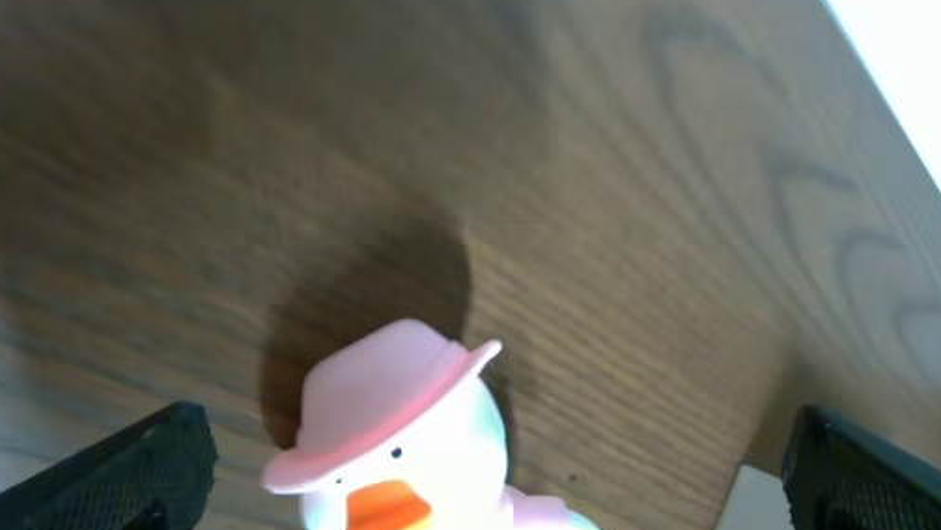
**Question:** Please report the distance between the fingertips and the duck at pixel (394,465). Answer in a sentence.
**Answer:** Right now, the duck at pixel (394,465) is 5 cm from the gripper tips.

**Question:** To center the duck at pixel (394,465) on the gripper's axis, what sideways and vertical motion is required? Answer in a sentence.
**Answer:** In the gripper frame, pointing the fingers straight at the duck at pixel (394,465) calls for a shift of 2 cm left and 3 cm down.

